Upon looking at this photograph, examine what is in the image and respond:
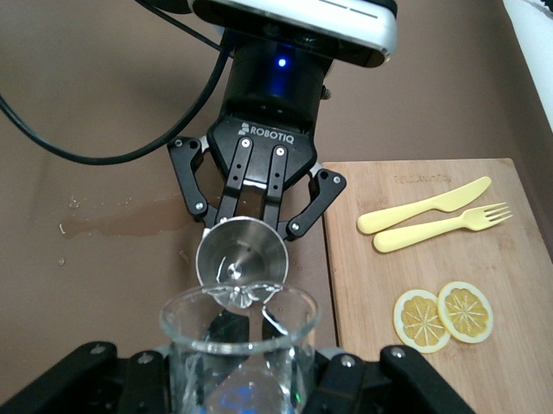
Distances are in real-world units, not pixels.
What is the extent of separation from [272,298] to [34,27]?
568mm

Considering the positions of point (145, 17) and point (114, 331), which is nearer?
point (114, 331)

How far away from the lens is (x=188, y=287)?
348 mm

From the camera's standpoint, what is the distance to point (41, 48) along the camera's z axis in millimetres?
465

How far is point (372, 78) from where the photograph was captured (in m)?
0.471

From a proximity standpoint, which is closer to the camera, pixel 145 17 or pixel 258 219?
pixel 258 219

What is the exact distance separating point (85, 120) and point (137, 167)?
102 millimetres

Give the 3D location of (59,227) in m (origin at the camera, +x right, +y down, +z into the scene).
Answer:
(-0.243, 0.021, 0.367)

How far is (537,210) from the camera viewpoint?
39.7 cm

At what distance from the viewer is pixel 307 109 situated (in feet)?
0.756

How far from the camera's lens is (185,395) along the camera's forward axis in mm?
88

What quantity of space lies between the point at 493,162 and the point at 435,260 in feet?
0.517

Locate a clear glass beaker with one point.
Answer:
(238, 332)

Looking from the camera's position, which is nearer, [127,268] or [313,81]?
[313,81]

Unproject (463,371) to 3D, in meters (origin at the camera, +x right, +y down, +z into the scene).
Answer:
(0.174, 0.154, 0.312)

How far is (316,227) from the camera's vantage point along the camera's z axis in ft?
1.248

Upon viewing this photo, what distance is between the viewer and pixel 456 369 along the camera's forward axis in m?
0.312

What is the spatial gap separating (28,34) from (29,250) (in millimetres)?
331
